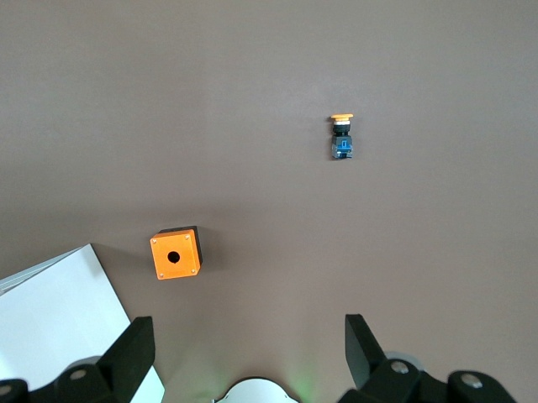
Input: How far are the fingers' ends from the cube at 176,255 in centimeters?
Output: Distance is 45.0 cm.
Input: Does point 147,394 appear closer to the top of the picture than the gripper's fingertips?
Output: No.
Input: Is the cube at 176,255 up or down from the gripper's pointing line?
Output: Move down.
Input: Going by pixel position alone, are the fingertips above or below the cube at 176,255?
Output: In the image, the fingertips are below the cube at 176,255.
